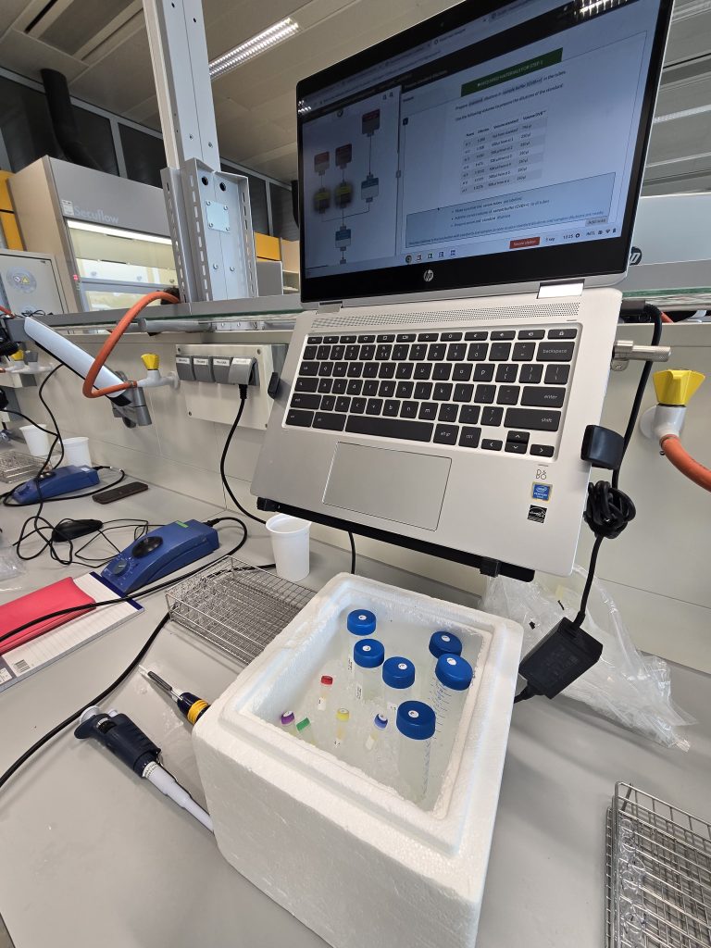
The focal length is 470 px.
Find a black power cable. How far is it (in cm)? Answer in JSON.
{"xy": [602, 523], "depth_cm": 40.9}
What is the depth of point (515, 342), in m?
0.448
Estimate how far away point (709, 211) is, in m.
0.729
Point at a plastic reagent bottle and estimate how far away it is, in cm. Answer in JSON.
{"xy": [416, 747], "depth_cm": 38.3}
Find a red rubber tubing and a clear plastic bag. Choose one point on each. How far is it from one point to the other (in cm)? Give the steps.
Red rubber tubing: pixel (113, 343), depth ≈ 69.7 cm
Clear plastic bag: pixel (617, 665), depth ≈ 49.0 cm
Offset in the image plane ≈ 73.8 cm
Depth offset = 69.7 - 49.0 = 20.7 cm
Straight-line distance = √(offset in the image plane² + depth offset²) = √(73.8² + 20.7²) = 76.6 cm
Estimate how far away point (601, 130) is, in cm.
40.6
